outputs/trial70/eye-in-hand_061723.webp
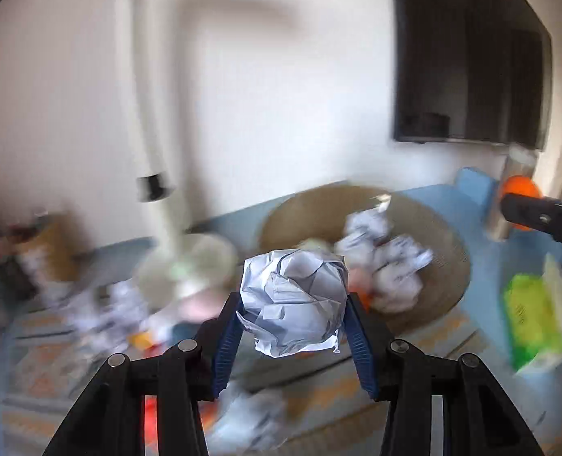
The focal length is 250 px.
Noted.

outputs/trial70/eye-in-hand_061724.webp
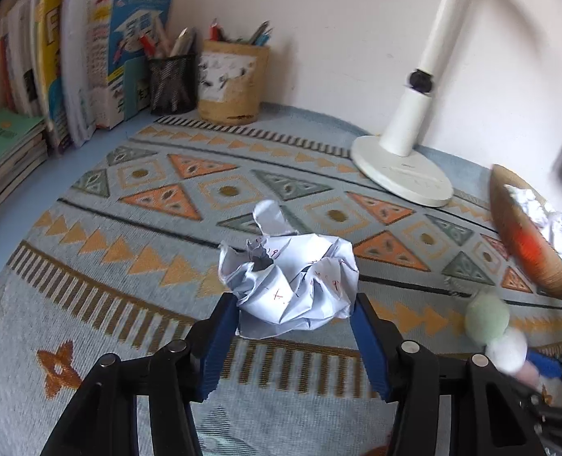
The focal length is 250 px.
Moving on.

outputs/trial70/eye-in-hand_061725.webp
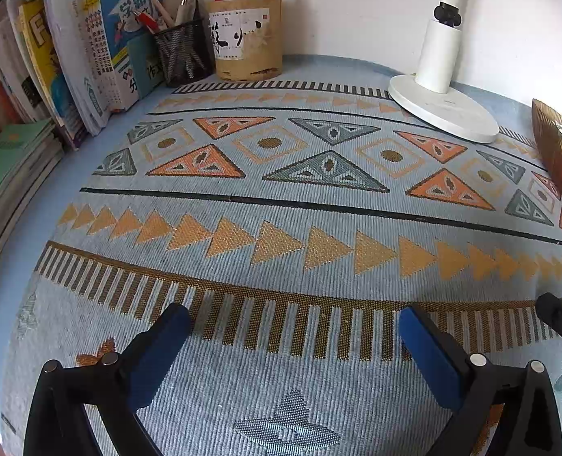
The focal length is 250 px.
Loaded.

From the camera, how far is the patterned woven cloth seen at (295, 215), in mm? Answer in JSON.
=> {"answer_mm": 150}
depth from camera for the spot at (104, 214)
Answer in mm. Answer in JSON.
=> {"answer_mm": 159}
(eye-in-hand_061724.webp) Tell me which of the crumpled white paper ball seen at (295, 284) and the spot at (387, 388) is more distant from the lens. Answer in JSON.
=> {"answer": "crumpled white paper ball seen at (295, 284)"}
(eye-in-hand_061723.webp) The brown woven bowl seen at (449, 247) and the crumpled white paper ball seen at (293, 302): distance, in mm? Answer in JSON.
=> {"answer_mm": 287}
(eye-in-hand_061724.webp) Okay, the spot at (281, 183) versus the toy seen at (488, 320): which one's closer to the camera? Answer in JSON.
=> {"answer": "toy seen at (488, 320)"}
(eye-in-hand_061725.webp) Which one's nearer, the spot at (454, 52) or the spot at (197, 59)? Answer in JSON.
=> {"answer": "spot at (454, 52)"}
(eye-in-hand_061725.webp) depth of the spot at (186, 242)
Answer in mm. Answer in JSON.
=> {"answer_mm": 141}
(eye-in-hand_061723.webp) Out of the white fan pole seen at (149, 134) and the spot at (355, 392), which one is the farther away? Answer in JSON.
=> {"answer": "white fan pole seen at (149, 134)"}
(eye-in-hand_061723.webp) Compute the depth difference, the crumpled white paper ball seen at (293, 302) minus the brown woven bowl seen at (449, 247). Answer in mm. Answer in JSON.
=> {"answer_mm": -182}
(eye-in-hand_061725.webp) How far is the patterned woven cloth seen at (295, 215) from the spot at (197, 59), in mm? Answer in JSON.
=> {"answer_mm": 314}
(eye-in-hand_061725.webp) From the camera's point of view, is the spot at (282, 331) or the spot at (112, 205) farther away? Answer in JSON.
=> {"answer": "spot at (112, 205)"}
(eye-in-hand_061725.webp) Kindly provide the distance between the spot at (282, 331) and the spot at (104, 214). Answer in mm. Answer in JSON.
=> {"answer_mm": 158}
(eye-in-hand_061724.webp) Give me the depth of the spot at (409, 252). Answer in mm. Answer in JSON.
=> {"answer_mm": 207}
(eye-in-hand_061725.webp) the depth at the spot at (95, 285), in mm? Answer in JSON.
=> {"answer_mm": 124}
